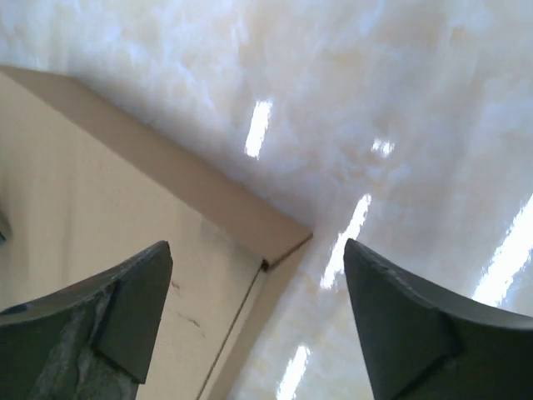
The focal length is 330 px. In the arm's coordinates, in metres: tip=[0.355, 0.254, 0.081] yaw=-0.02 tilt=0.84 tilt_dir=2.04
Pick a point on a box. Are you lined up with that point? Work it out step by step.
Box: pixel (99, 192)
Spot straight below the gripper: (275, 238)
Offset right in the picture ≈ -0.111 m
Offset up in the picture ≈ 0.018 m
Picture right, in the arm's axes = (cos(yaw), sin(yaw)) = (cos(-0.02), sin(-0.02)) = (1.000, -0.020)
Picture up, in the arm's axes = (-sin(yaw), cos(yaw)) = (0.020, 1.000)
Move = offset right × picture right + offset up × picture up = -0.111 × (1.000, -0.020) + 0.018 × (0.020, 1.000) = (-0.111, 0.020) m
Goal = tip + move = (0.355, 0.254) + (-0.111, 0.020) = (0.244, 0.274) m
Length of the move = √((-0.111)² + 0.020²) = 0.113 m
Lined up (within 0.02 m)? 0.113 ≥ 0.02, so no
